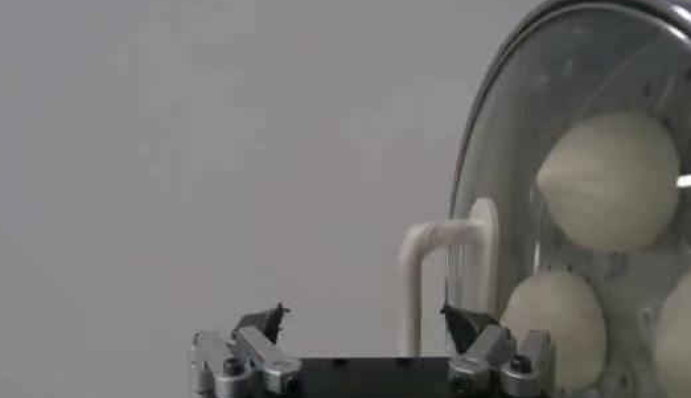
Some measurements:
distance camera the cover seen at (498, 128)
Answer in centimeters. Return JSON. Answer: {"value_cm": 27.8}
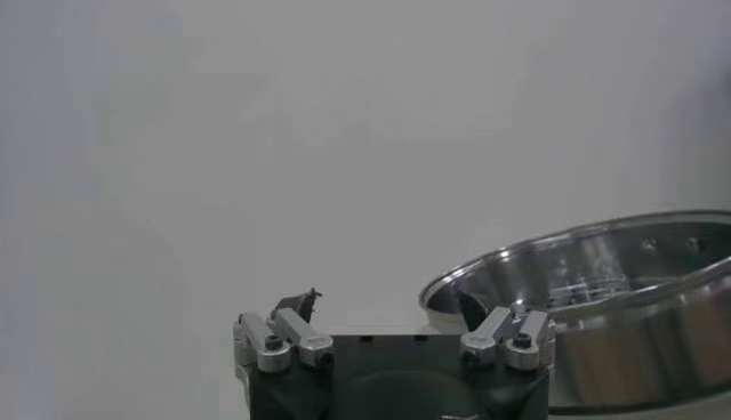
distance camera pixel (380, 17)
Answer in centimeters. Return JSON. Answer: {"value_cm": 69.5}
